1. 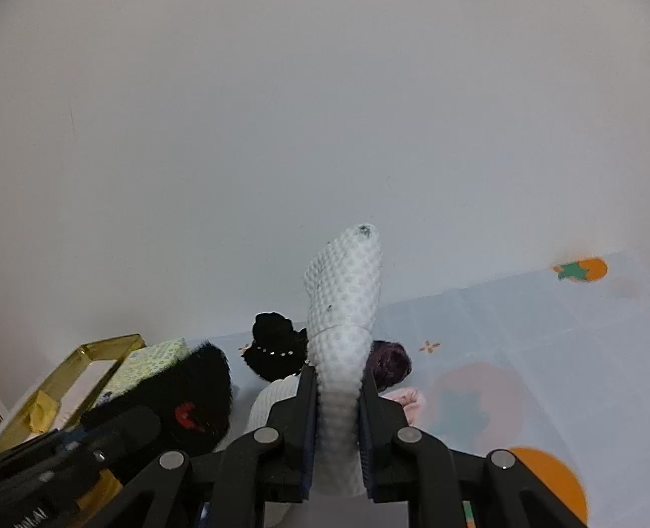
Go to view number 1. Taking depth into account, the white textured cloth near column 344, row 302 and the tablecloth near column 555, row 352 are 22.7 cm apart.
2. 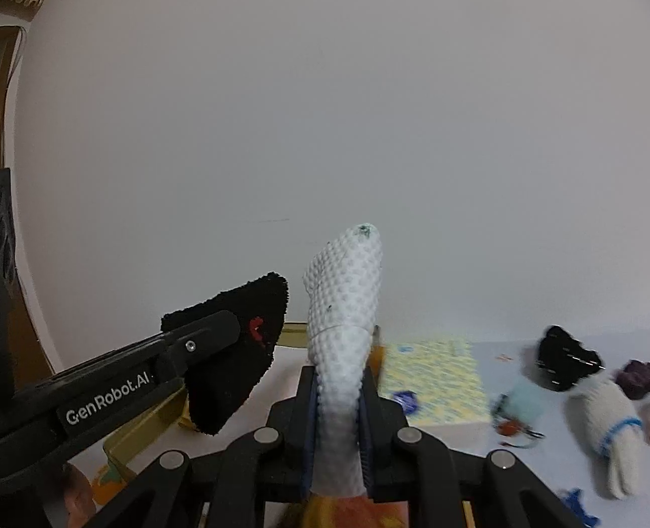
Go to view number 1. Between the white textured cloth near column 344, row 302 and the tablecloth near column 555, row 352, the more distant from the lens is the tablecloth.
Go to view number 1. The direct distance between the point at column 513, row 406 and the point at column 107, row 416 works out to 26.4 cm.
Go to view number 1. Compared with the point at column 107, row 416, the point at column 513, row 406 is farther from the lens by 6.4 cm.
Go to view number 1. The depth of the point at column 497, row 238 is 33.2 cm.
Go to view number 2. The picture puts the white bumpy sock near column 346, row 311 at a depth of 11.3 cm.
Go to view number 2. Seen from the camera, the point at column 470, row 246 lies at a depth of 33.6 cm.
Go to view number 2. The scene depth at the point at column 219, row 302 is 17.5 cm.
